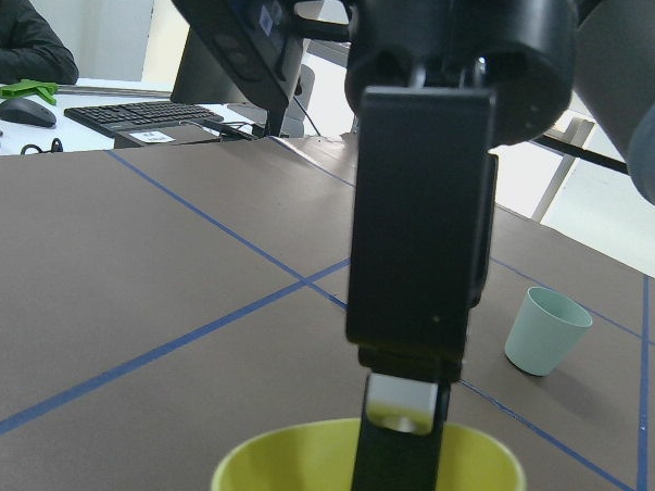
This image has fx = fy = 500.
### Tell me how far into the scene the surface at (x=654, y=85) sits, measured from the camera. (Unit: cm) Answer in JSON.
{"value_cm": 21.4}

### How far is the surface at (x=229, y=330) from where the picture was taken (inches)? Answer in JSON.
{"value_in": 19.3}

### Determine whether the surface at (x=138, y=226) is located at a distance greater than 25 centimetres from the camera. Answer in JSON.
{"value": true}

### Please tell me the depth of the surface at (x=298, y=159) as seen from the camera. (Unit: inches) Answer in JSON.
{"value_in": 41.4}

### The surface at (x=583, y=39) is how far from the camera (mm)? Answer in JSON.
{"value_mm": 232}

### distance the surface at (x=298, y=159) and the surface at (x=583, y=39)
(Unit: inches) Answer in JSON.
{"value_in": 33.2}

